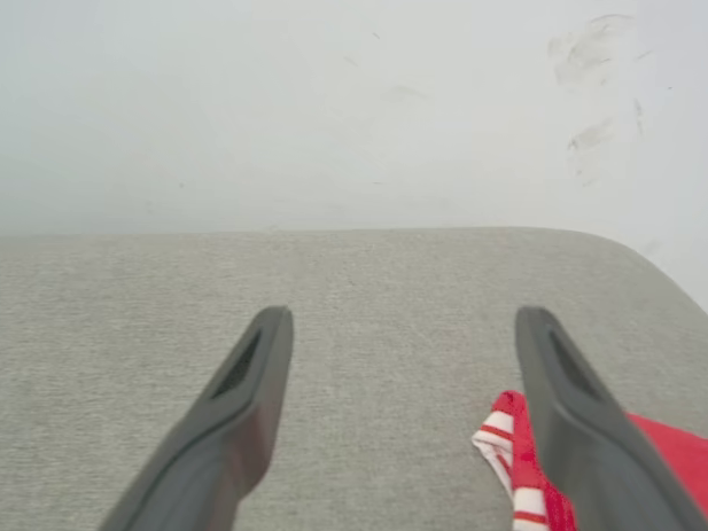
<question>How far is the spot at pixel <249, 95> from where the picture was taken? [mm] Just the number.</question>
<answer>574</answer>
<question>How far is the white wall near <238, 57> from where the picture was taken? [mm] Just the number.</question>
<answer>556</answer>
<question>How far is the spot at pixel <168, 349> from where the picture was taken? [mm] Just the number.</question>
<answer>312</answer>
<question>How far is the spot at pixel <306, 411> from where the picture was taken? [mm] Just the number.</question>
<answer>272</answer>
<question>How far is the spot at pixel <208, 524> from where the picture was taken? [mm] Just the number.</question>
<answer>67</answer>
